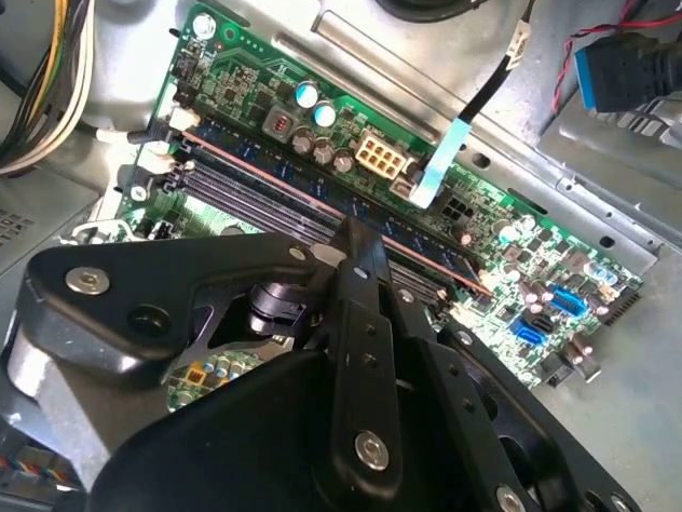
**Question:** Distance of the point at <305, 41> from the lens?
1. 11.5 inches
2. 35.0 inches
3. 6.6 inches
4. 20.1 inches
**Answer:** 3

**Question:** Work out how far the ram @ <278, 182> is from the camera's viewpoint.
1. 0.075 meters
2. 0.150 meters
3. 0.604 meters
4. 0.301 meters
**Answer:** 2

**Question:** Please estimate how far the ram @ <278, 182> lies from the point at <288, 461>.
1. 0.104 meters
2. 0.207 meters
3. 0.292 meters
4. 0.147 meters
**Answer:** 1

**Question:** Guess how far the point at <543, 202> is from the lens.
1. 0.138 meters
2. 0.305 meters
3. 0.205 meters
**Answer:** 3

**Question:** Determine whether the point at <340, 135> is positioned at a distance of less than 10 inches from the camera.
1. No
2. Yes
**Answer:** 2

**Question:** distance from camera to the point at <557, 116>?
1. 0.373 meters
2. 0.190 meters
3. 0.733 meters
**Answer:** 2

